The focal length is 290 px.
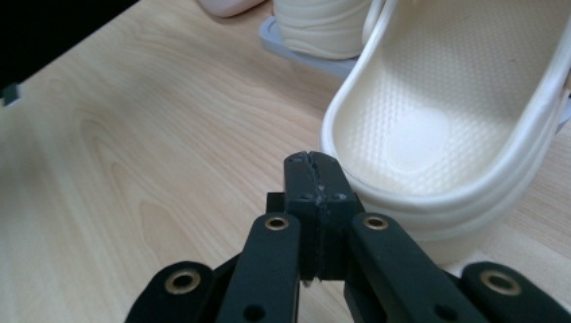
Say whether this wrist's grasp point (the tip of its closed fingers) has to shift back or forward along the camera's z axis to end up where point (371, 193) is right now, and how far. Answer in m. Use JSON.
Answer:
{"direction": "back", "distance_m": 0.018}

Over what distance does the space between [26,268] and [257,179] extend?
18.1cm

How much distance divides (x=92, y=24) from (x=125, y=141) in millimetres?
299

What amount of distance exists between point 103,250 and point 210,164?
9.3 cm

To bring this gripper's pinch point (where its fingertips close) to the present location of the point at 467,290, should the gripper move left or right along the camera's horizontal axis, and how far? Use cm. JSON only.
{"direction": "right", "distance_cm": 2.6}

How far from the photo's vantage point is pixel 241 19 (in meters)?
0.318

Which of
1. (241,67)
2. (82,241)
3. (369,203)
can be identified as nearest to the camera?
(369,203)

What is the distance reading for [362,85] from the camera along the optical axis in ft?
0.479

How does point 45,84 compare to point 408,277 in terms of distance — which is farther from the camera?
point 45,84

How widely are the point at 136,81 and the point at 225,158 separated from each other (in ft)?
0.548

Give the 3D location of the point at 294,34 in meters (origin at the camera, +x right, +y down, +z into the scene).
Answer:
(0.007, -0.091, 0.210)

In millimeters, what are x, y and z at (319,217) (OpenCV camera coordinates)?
(9, 15, 77)

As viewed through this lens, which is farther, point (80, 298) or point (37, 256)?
point (37, 256)

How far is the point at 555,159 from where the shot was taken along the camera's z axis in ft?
0.504

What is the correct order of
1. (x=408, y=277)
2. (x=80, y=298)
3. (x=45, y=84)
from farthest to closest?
1. (x=45, y=84)
2. (x=80, y=298)
3. (x=408, y=277)

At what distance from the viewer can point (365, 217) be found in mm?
75

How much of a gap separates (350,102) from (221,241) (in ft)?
0.368

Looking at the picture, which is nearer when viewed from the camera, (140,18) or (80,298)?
(80,298)

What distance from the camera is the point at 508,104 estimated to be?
13.6cm

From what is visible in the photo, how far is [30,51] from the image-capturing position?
401mm

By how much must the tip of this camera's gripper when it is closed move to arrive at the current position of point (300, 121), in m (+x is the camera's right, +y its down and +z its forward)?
(0.003, -0.035, 0.103)

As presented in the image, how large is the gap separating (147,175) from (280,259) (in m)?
0.199

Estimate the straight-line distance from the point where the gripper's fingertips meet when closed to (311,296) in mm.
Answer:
73

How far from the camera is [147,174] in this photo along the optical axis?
229 mm

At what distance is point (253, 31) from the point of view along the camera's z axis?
29.8cm

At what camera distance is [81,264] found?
7.83 inches

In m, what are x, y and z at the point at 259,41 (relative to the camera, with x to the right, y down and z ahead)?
(-0.025, -0.118, 0.287)
